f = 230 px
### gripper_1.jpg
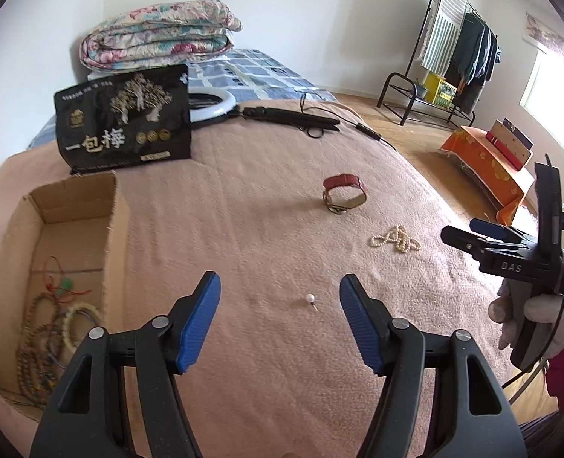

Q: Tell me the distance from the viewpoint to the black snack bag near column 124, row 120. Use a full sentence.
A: The estimated depth of the black snack bag near column 124, row 120 from the camera is 25.8 cm.
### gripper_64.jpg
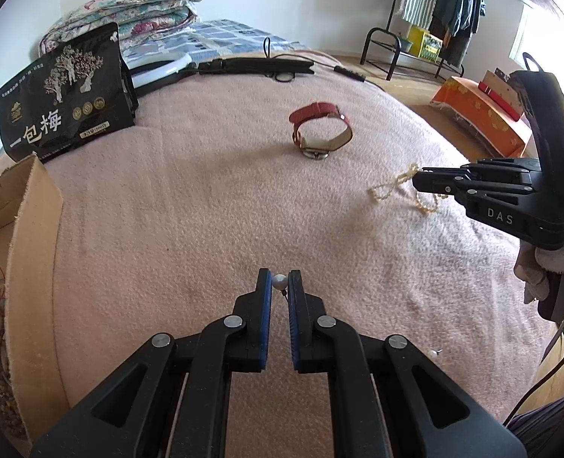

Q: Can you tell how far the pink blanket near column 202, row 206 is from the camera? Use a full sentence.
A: The z-distance from the camera to the pink blanket near column 202, row 206 is 18.0 cm.
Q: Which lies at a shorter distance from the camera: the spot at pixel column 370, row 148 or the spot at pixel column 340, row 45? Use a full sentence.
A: Between the spot at pixel column 340, row 45 and the spot at pixel column 370, row 148, the nearer to the camera turns out to be the spot at pixel column 370, row 148.
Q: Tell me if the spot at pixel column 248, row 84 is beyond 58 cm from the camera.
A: no
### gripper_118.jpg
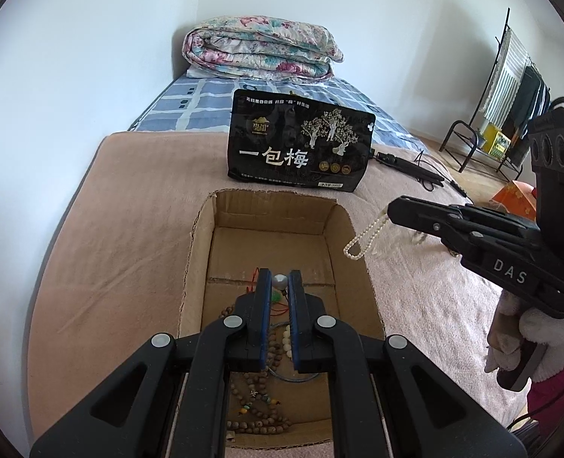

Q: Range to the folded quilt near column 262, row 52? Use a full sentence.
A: The folded quilt near column 262, row 52 appears at a camera distance of 81.1 cm.
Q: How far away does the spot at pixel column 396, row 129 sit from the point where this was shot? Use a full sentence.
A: In this image, the depth of the spot at pixel column 396, row 129 is roughly 80.4 cm.
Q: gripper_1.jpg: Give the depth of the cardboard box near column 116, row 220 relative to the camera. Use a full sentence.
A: The camera is separated from the cardboard box near column 116, row 220 by 18.4 cm.
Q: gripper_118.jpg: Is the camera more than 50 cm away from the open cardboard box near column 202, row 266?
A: no
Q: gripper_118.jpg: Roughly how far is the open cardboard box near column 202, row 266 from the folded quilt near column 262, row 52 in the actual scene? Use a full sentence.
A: The folded quilt near column 262, row 52 lies at a distance from the open cardboard box near column 202, row 266 of about 99.9 cm.
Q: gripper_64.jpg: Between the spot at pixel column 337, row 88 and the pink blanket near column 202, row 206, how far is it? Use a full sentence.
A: Measured in 3D, the distance from the pink blanket near column 202, row 206 to the spot at pixel column 337, row 88 is 32.1 cm.
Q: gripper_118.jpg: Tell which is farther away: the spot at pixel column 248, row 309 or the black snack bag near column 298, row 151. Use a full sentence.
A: For the spot at pixel column 248, row 309 versus the black snack bag near column 298, row 151, the deeper object is the black snack bag near column 298, row 151.
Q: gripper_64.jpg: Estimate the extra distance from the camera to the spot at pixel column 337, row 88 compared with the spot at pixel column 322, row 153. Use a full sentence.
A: The spot at pixel column 337, row 88 is farther from the camera than the spot at pixel column 322, row 153 by 11.1 cm.
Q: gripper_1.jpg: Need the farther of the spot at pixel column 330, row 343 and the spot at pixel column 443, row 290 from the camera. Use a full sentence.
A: Of the spot at pixel column 330, row 343 and the spot at pixel column 443, row 290, the camera is farther from the spot at pixel column 443, row 290.
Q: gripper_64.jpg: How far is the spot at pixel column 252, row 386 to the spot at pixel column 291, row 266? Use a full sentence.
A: Measured point to point, the spot at pixel column 252, row 386 and the spot at pixel column 291, row 266 are 8.5 cm apart.
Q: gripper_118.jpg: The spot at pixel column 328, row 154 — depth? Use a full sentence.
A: The spot at pixel column 328, row 154 appears at a camera distance of 36.7 cm.
